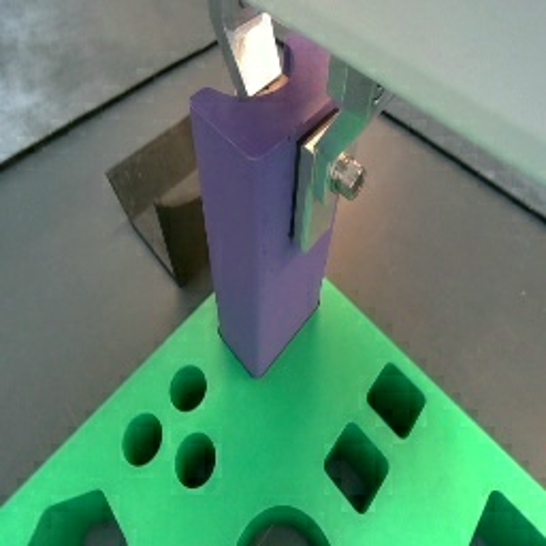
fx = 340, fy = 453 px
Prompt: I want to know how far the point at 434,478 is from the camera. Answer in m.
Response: ~0.174 m.

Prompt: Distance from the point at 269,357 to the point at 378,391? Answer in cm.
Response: ~8.1 cm.

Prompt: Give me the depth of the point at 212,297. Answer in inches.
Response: ~8.9 in.

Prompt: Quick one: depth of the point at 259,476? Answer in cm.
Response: ~17.4 cm.

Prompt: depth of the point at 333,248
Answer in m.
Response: ~0.310 m.

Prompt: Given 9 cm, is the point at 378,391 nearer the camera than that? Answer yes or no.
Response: No.

